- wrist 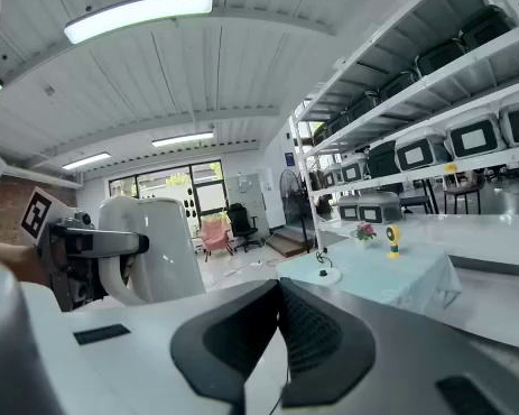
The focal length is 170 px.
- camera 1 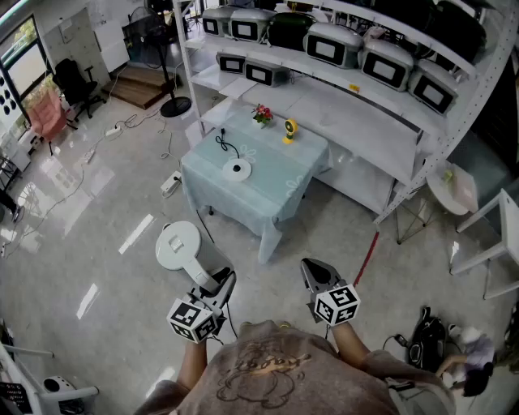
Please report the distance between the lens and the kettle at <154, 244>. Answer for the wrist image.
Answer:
0.27 meters
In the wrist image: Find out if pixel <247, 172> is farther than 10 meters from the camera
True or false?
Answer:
false
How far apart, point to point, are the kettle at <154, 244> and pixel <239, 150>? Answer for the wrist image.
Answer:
5.44 meters
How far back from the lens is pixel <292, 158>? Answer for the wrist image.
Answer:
5.54 meters
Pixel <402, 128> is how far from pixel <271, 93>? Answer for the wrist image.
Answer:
2.51 meters
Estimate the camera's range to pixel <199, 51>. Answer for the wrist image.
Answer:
1.61 meters
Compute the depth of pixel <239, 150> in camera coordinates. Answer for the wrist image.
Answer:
5.34 meters
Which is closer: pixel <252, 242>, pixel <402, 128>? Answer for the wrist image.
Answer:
pixel <402, 128>
